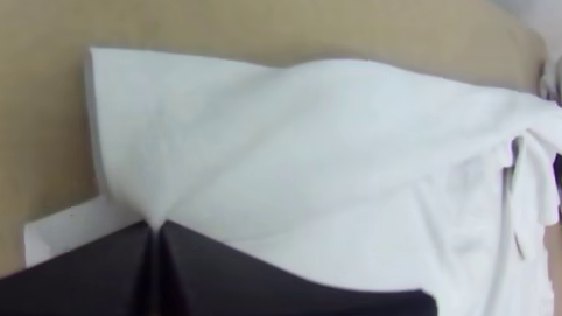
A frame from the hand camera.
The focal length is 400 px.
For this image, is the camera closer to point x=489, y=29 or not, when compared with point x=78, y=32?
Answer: No.
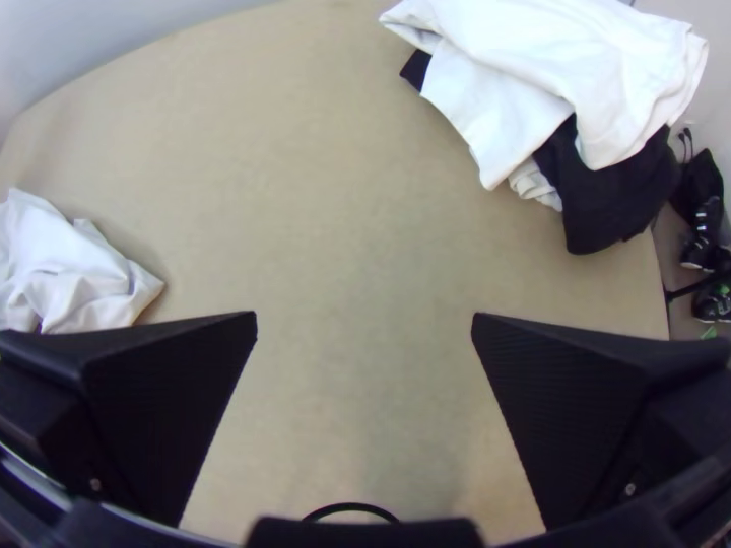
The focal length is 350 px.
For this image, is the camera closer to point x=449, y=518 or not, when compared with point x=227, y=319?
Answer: No.
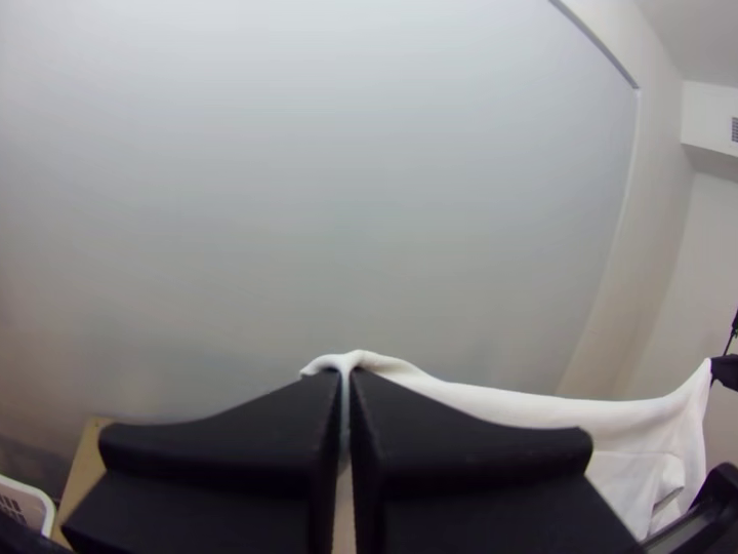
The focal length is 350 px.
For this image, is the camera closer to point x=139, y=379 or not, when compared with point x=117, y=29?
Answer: No.
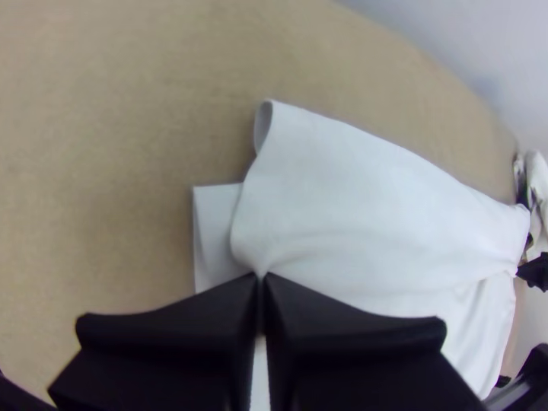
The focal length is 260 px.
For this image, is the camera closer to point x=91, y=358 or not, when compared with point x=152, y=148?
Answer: Yes.
